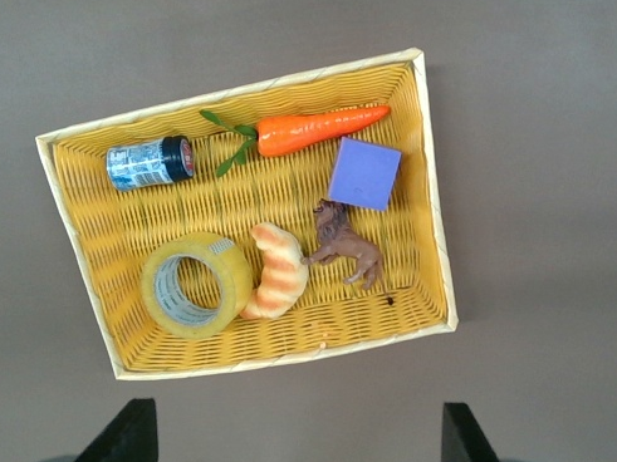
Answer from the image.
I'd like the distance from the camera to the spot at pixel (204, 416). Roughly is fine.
25 inches.
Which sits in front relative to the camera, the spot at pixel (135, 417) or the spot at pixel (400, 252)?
The spot at pixel (135, 417).
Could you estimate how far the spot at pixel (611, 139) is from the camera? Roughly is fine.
20 inches.
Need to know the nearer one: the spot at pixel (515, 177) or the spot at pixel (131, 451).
The spot at pixel (131, 451).
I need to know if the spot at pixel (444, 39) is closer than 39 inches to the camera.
Yes.
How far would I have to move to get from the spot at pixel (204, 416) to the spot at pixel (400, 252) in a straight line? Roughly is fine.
13 inches.
